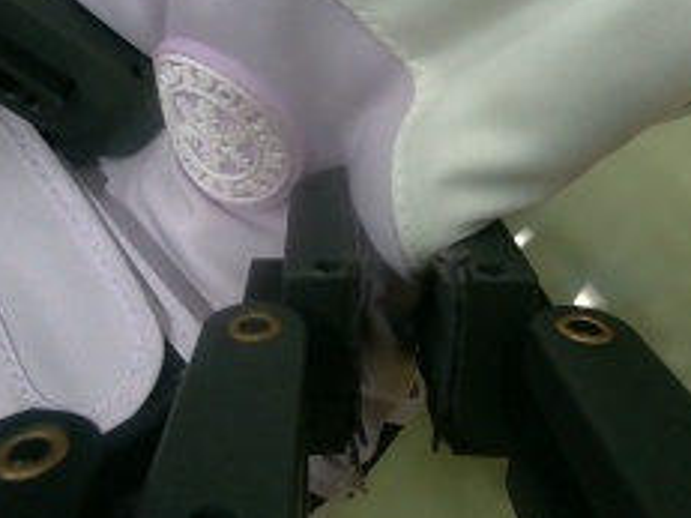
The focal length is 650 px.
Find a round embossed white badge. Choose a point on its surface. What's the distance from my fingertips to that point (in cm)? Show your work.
Where the fingertips would meet: pixel (366, 247), depth ≈ 11.2 cm
Round embossed white badge: pixel (231, 145), depth ≈ 9.5 cm
Ahead = object depth - fingertip depth = 9.5 - 11.2 = -1.7 cm
Right of the fingertips ≈ -2.1 cm
Down from the fingertips ≈ -1.6 cm
Straight-line distance = √(ahead² + right² + down²) = √((-1.7)² + (-2.1)² + (-1.6)²) = 3.1 cm
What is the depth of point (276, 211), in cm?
10.1
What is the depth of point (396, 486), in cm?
17.7
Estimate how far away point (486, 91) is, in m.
0.07
